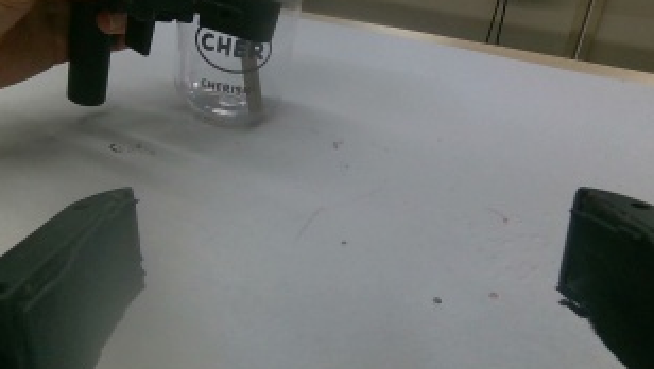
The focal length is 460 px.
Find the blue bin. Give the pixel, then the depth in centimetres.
I don't see the blue bin anywhere in the frame.
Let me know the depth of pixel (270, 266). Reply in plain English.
Around 19.0 cm.
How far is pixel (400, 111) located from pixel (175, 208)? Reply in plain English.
Roughly 16.9 cm in a straight line.
